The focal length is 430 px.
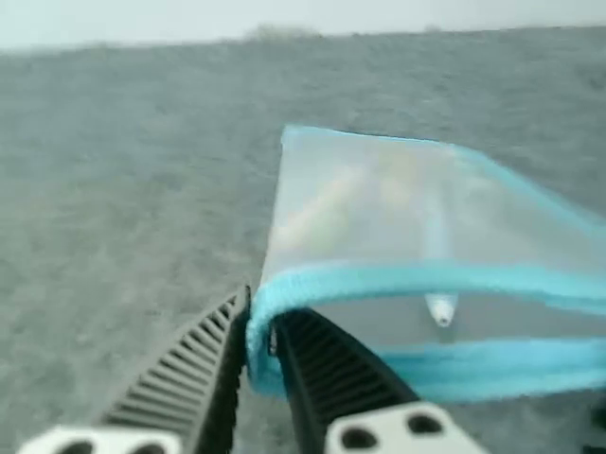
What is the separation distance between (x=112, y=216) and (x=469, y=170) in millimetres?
213

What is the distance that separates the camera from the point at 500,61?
0.354 metres

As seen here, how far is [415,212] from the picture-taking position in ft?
0.755

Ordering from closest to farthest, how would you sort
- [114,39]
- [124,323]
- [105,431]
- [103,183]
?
[105,431], [124,323], [103,183], [114,39]

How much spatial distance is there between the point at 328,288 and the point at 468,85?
29.1cm

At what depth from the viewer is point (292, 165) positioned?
0.852 feet

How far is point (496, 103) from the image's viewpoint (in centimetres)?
32.2

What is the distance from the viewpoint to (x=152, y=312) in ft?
0.704

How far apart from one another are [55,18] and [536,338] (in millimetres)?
412

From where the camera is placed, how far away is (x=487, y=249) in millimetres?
215

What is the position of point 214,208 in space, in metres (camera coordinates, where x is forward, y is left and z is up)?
(0.255, 0.052, 0.011)

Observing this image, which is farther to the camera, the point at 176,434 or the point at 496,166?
the point at 496,166

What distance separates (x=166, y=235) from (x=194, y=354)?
0.520ft

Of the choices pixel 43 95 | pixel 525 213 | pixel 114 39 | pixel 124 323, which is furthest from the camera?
pixel 114 39

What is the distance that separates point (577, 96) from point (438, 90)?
0.346 feet

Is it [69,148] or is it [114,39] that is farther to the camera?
[114,39]

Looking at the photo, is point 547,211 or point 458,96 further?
point 458,96

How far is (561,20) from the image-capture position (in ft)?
1.293

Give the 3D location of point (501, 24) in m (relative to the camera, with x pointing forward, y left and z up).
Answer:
(0.387, -0.180, 0.183)

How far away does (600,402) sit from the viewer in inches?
7.43

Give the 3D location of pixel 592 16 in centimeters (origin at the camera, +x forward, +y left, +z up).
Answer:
(39.8, -27.2, 19.8)

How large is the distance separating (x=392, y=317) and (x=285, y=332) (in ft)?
0.330

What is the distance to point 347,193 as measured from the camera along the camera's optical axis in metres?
0.235
